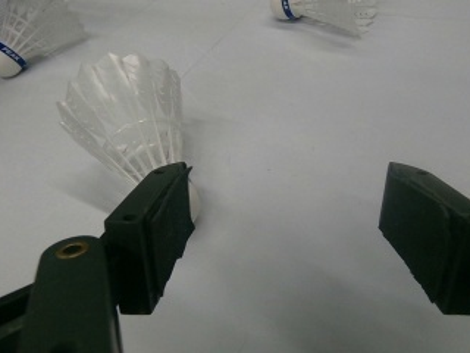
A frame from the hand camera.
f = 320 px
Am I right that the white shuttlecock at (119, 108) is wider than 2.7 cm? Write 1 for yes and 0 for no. 1
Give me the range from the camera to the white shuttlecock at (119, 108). About 14.2 cm.
